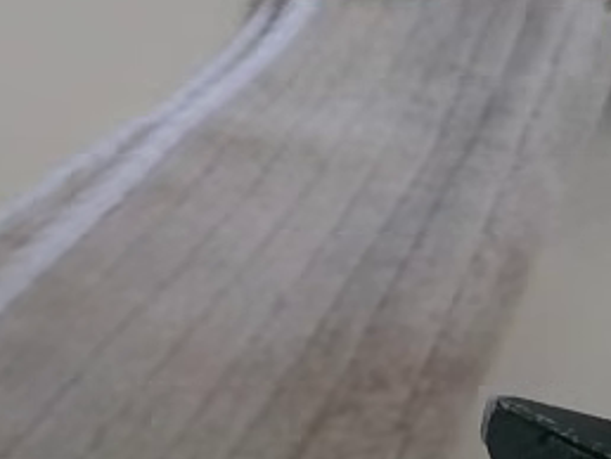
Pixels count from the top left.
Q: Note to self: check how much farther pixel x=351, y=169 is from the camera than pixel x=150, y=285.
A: 4.8cm
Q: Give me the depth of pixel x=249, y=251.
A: 21.3cm
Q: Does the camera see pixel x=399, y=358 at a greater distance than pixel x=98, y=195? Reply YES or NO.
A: NO
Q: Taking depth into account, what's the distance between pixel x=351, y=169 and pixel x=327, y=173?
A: 0.7cm
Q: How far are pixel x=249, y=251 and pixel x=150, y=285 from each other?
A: 2.6cm
